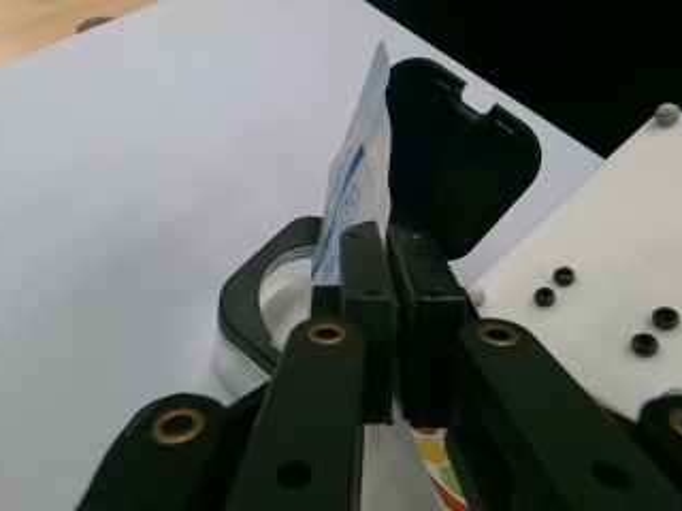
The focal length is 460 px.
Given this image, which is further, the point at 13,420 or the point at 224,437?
the point at 13,420

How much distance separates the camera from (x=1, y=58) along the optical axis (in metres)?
0.346

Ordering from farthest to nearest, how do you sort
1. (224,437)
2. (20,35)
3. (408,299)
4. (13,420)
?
(20,35)
(13,420)
(408,299)
(224,437)

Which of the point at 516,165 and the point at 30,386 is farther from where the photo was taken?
the point at 30,386

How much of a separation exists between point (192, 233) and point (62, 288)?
7.9cm

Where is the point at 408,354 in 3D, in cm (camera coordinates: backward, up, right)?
(-8.3, -1.8, 1.2)

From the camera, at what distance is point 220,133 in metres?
0.343

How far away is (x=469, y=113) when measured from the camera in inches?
6.99

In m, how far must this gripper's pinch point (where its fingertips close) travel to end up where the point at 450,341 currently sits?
0.034

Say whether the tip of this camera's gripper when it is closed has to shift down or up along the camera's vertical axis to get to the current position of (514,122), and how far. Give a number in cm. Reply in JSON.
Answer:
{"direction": "up", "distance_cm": 5.5}

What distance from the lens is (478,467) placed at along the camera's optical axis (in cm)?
7.3

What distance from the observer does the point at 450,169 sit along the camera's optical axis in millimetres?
190

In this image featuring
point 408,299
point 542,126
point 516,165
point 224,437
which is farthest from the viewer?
point 542,126

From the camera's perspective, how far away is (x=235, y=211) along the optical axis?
1.018ft

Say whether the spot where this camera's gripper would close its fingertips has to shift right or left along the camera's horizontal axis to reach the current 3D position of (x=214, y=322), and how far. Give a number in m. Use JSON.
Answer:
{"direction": "left", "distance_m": 0.083}

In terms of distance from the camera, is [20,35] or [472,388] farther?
[20,35]

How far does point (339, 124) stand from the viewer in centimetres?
38.2

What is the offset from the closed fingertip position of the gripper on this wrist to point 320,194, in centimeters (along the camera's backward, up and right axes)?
(-22.5, 5.1, -2.4)

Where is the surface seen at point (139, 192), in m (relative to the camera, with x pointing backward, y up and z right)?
(-0.297, 0.041, -0.131)

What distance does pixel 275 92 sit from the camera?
382 mm

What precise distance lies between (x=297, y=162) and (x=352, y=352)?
0.957ft

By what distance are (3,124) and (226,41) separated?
0.625 ft

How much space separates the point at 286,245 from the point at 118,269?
4.77 inches

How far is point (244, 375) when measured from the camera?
21.1 cm

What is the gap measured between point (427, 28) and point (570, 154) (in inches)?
11.28

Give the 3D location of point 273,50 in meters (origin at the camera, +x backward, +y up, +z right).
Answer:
(-0.412, 0.185, -0.060)

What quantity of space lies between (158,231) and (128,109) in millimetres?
109
